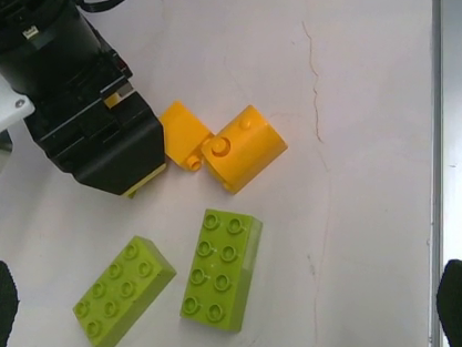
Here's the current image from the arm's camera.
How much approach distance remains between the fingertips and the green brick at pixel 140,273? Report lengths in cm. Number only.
13

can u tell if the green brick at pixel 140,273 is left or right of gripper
left

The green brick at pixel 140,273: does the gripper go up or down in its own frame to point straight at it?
down

